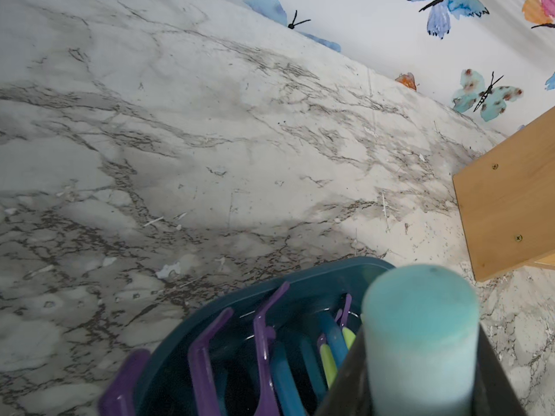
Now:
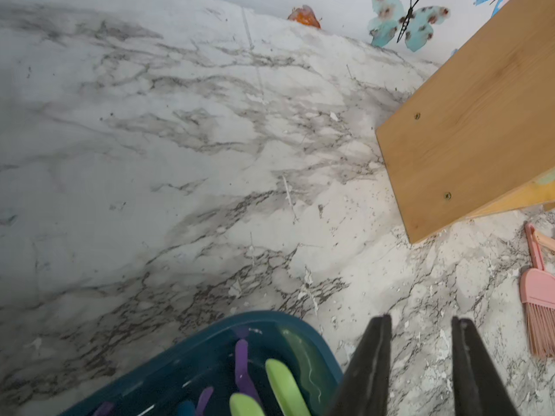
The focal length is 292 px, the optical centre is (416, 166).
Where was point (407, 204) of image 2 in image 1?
[476, 243]
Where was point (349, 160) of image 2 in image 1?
[430, 194]
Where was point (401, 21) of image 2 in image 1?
[481, 95]
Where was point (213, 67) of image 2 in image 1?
[345, 104]
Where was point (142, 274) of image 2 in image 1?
[286, 235]
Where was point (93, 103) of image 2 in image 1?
[276, 112]
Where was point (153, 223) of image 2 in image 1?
[297, 201]
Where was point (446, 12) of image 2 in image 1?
[519, 92]
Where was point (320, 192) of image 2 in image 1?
[407, 213]
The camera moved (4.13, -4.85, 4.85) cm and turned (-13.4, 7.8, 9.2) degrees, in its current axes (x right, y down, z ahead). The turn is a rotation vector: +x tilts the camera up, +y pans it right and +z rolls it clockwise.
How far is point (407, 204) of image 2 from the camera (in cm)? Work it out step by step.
Same point in image 1: (476, 243)
Lens distortion: small, but non-square pixels can throw off triangulation
Depth by eye ≈ 34.3 cm
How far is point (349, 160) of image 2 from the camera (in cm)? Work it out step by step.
Same point in image 1: (430, 194)
Lens distortion: small
Without the rotation = (430, 194) rotated by (13.4, -7.8, -9.2) degrees = (389, 126)
Disparity in x = 389 − 349 = 40 px
Pixels from centre = 389 − 416 = -27 px
Depth = (focal length × move right − pixels from centre × move ahead) ÷ disparity = (292 × 4.13 − (-27) × 4.85) ÷ 40 = (1205.96 − (-130.95)) ÷ 40 = 1336.91 ÷ 40 = 33.4 cm
